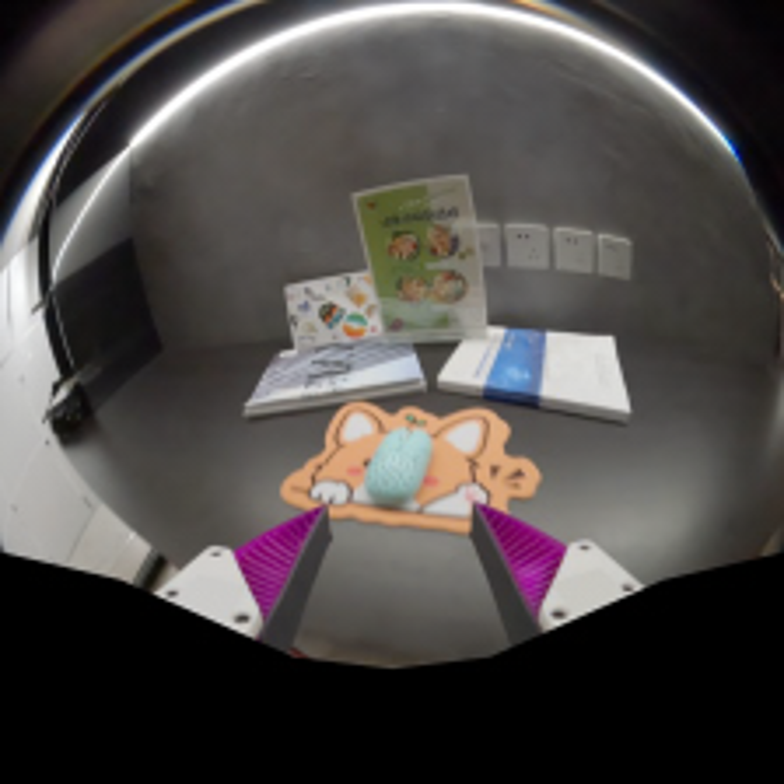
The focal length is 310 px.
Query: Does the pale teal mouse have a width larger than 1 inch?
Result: Yes.
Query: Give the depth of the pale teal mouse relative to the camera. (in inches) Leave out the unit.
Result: 11.7
